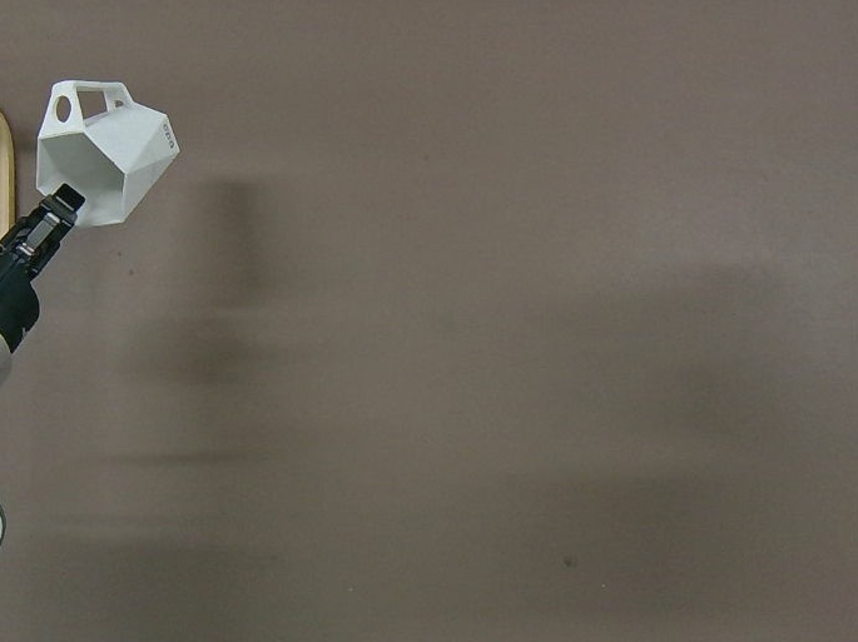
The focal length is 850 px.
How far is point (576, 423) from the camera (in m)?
0.85
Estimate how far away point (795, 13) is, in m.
0.89
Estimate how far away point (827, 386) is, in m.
0.85
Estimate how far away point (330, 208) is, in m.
0.87
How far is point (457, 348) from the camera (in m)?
0.85
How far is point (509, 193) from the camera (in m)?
0.87
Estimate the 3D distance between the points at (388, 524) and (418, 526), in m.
0.03
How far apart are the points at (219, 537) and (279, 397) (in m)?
0.15
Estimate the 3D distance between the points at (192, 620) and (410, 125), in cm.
54.2
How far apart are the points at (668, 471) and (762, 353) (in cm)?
15.1
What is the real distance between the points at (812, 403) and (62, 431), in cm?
74.4
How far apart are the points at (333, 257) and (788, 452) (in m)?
0.49
